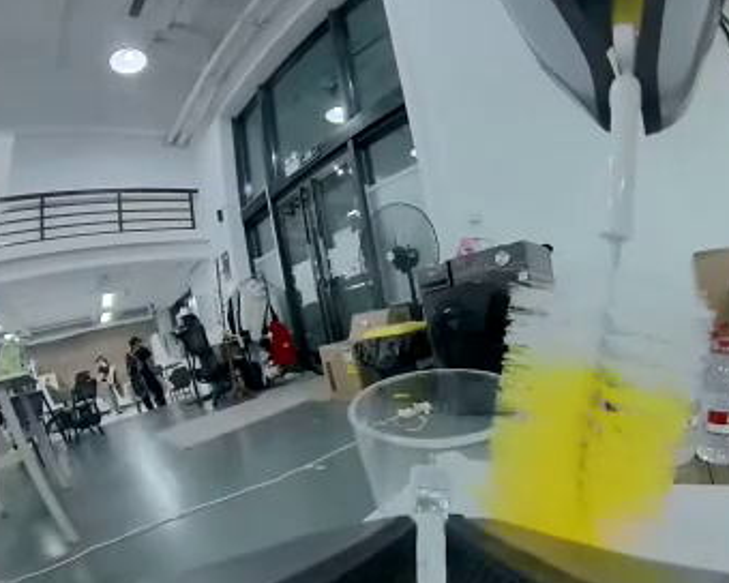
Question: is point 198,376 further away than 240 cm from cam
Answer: yes

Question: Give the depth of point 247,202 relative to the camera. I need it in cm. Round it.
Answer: about 515 cm

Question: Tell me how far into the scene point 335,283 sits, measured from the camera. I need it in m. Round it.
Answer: about 3.84 m

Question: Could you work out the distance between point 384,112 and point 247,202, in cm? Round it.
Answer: about 290 cm

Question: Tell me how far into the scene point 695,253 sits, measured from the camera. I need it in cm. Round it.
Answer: about 127 cm

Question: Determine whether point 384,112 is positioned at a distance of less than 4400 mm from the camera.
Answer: yes

